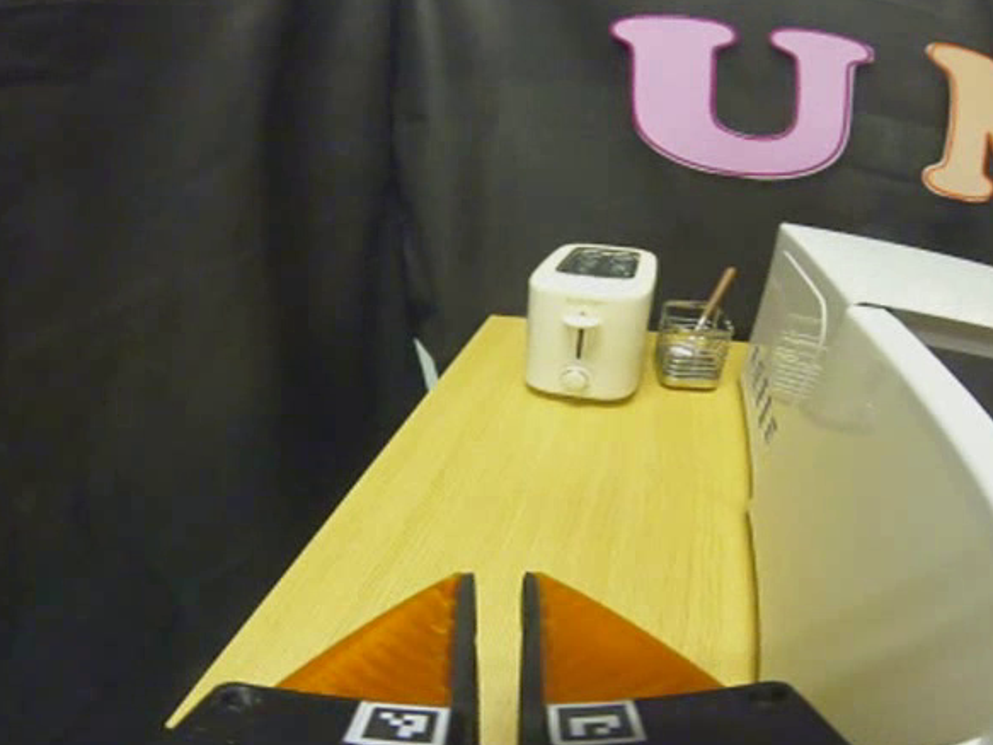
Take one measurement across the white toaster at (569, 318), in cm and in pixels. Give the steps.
Physical size: about 12.7 cm
Opposite edges: (527, 314), (647, 327)
Size in the image = sqrt((647 - 527)^2 + (327 - 314)^2) = 121 px
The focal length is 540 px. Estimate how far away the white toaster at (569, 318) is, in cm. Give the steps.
Distance from the camera = focal length * physical size / size in the image = 540 * 12.7 / 121 = 56.7 cm
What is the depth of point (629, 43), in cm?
57.4
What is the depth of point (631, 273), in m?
0.576
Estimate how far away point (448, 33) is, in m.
0.638
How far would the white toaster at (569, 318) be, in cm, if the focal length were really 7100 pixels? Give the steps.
Distance from the camera = focal length * physical size / size in the image = 7100 * 12.7 / 121 = 745.2 cm
